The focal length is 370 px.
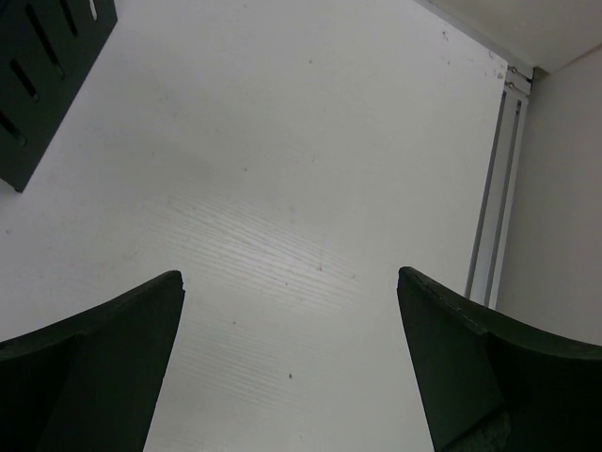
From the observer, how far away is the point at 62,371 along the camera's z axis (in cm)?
7.5

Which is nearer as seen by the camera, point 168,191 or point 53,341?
point 53,341

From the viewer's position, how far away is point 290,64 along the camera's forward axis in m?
0.411

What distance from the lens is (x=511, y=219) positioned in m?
0.501

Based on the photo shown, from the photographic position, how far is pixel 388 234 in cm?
41.2

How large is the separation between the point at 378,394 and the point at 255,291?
0.536ft

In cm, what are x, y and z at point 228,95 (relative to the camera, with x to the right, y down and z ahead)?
(-7.7, -13.6, 38.0)

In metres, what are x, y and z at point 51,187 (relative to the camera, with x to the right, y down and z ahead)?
(-0.213, -0.035, 0.312)

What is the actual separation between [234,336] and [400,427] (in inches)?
7.65

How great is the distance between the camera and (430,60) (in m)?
0.482

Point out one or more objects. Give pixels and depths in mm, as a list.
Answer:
- metal rail (489, 207): 480 mm

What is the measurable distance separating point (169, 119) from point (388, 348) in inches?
12.51

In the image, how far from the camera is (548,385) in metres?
0.057

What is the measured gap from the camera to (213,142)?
0.365 m

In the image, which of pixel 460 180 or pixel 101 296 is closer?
pixel 101 296

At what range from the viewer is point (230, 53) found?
389mm

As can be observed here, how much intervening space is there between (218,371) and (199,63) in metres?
0.300
